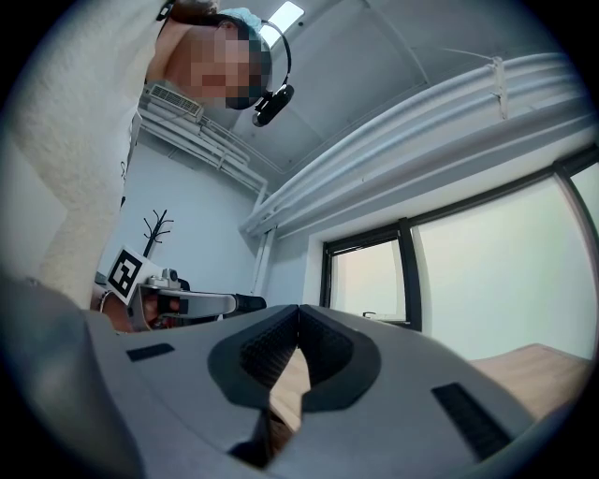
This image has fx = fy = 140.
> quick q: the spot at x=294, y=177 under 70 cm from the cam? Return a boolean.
false
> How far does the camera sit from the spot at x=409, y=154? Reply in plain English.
From the lens, the spot at x=409, y=154 is about 71.7 cm away.
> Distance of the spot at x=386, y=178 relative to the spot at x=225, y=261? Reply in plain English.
Measured in 3D, the distance from the spot at x=225, y=261 to the spot at x=386, y=178 is 212.0 cm.
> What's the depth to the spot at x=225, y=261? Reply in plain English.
The camera sees the spot at x=225, y=261 at a depth of 183.9 cm.
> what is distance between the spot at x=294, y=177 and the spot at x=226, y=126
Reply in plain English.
Straight-line distance, the spot at x=294, y=177 to the spot at x=226, y=126: 187.7 cm.
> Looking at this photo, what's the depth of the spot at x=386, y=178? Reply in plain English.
The spot at x=386, y=178 sits 101.7 cm from the camera.
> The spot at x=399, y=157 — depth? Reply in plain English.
The spot at x=399, y=157 is at a depth of 76.0 cm.
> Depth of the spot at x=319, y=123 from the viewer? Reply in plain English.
Judging by eye, the spot at x=319, y=123 is 168.8 cm from the camera.
